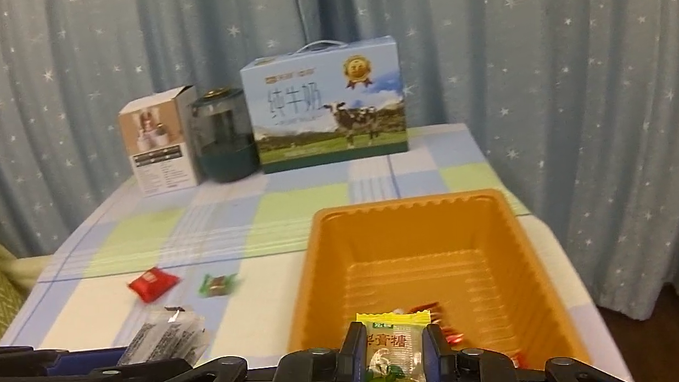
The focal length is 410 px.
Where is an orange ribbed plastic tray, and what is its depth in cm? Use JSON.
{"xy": [457, 250], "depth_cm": 48.2}
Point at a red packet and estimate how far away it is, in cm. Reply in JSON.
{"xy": [152, 282], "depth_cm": 45.8}
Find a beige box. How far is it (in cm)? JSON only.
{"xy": [155, 124], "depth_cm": 66.6}
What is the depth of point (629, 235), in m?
1.138
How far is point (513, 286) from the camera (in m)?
0.381
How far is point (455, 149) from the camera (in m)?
0.738
